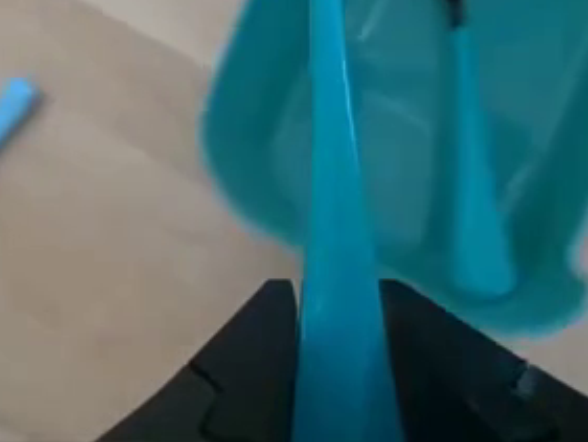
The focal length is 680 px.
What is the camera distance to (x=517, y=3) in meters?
0.30

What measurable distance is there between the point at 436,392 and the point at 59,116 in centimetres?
27.5

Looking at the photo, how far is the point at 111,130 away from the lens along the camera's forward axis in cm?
31.1

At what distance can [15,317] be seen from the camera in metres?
0.31

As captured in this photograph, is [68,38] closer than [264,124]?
No

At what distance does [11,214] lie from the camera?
1.023 ft

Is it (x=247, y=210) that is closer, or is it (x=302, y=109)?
(x=247, y=210)

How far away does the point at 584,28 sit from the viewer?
0.30 m

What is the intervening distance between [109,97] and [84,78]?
1.5 centimetres

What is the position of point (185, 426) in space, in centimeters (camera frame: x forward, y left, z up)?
(6.2, 1.0, -1.8)

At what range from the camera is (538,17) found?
0.30 meters

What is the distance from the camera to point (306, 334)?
89 millimetres

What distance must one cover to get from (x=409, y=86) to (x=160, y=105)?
113mm

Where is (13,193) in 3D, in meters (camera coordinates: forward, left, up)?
(0.312, 0.132, 0.013)

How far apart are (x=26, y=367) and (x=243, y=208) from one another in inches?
6.04

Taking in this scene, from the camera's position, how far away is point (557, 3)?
299 millimetres

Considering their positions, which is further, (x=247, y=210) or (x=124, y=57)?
(x=124, y=57)
